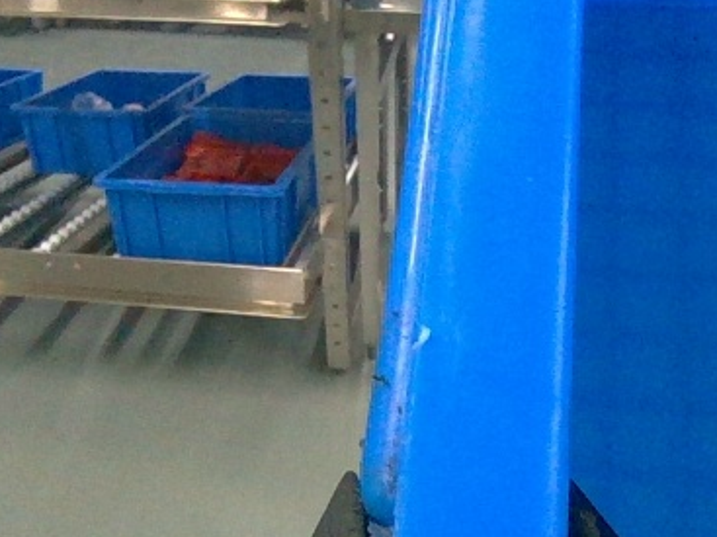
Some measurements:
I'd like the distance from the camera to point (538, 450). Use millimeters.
69 millimeters from the camera.
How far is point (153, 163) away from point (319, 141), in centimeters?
Roughly 43.8 centimeters.
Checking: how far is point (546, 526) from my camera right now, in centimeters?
That's 6.9 centimeters.
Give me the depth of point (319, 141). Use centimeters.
That's 141.2 centimeters.
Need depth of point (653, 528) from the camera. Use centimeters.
21.6 centimeters or so.
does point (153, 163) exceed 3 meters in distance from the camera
no
